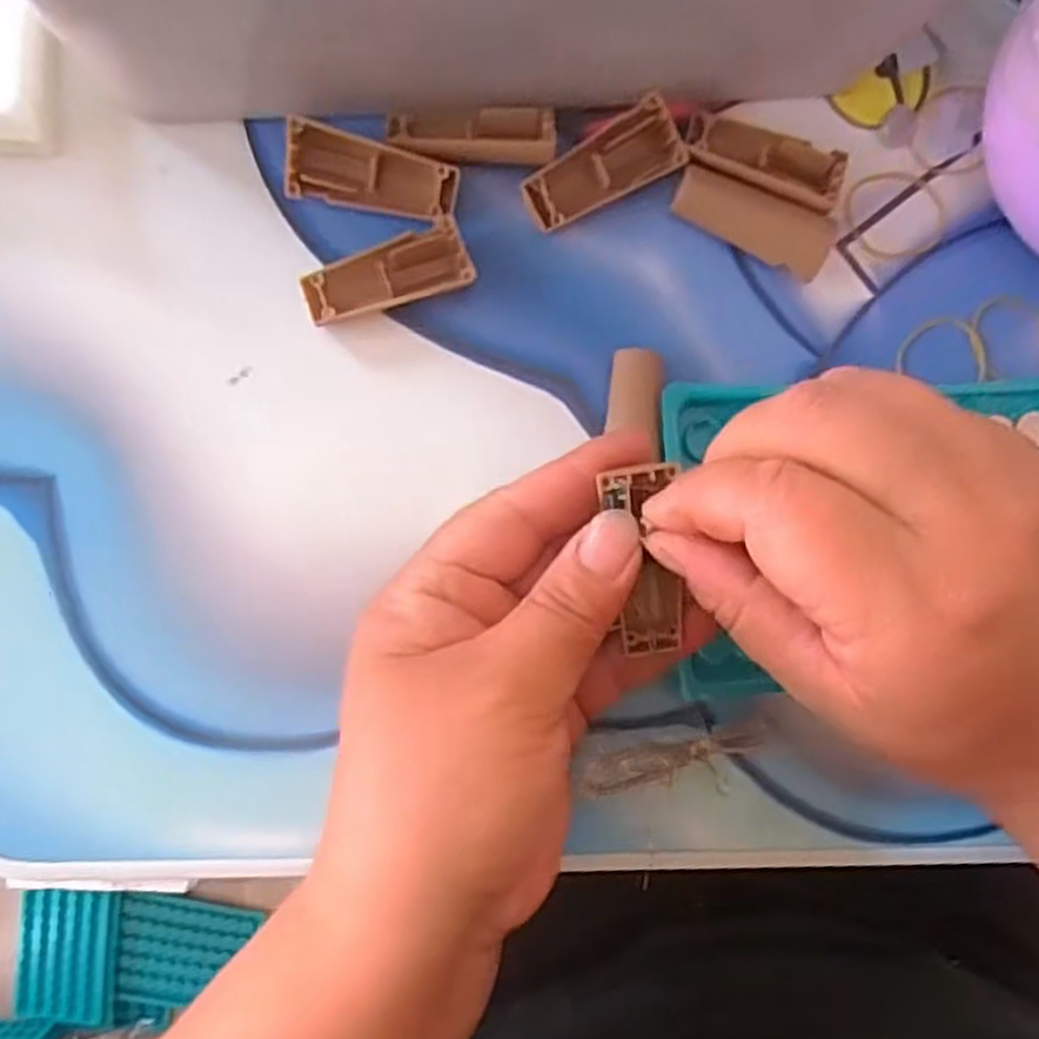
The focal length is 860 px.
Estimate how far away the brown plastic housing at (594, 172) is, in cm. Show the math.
Edges: (525, 203), (678, 127)
Physical span ~ 5.2 cm
Span in the image = sqrt((678 - 525)**2 + (203 - 127)**2) = 171 px
Distance from the camera = focal length * physical span / span in the image = 860 * 5.2 / 171 = 26.2 cm
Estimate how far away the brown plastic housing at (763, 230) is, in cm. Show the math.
Edges: (679, 182), (828, 256)
Physical span ~ 5.1 cm
Span in the image = sqrt((828 - 679)**2 + (256 - 182)**2) = 166 px
Distance from the camera = focal length * physical span / span in the image = 860 * 5.1 / 166 = 26.4 cm
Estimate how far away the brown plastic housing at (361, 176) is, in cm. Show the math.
Edges: (285, 156), (458, 187)
Physical span ~ 5.1 cm
Span in the image = sqrt((458 - 285)**2 + (187 - 156)**2) = 176 px
Distance from the camera = focal length * physical span / span in the image = 860 * 5.1 / 176 = 24.9 cm
